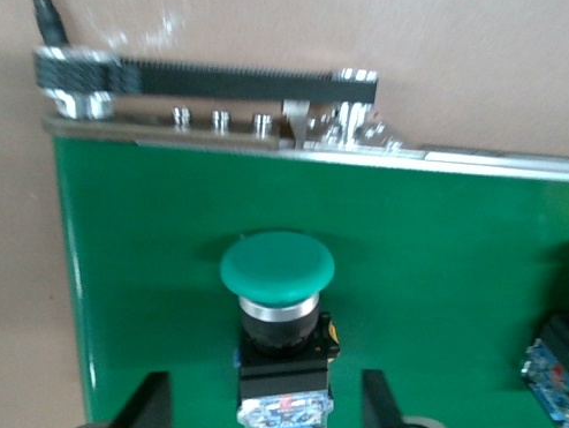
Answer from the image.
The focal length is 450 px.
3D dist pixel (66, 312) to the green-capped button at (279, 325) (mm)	159
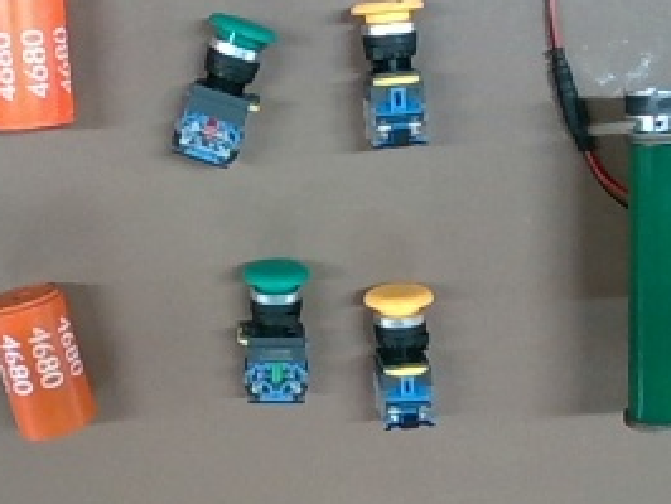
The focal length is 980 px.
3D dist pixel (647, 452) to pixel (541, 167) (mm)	190
